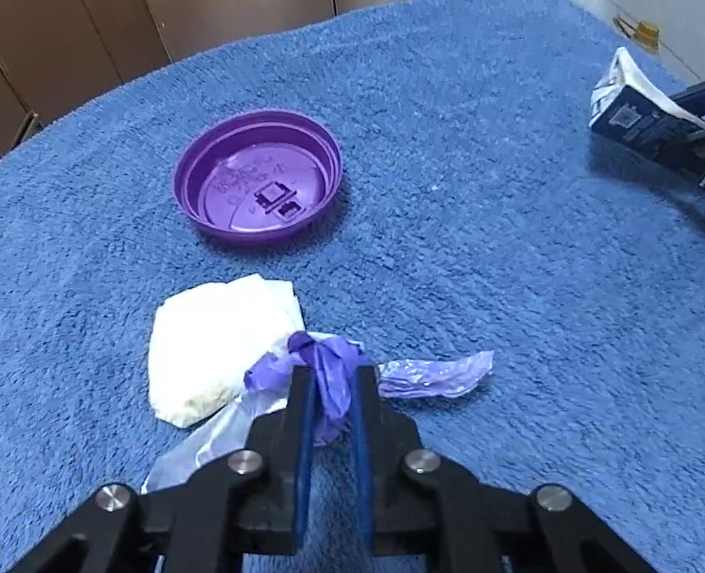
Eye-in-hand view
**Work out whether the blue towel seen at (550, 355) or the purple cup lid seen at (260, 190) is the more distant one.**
The purple cup lid is farther.

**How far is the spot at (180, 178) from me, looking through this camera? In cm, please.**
Looks like 20.6 centimetres.

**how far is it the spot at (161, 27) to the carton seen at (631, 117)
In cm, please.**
It comes to 107.3 centimetres.

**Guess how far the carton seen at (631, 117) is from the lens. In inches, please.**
Roughly 6.8 inches.

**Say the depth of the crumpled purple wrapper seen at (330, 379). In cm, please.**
Estimated at 12.7 centimetres.

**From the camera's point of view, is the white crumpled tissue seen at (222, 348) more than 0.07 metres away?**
yes

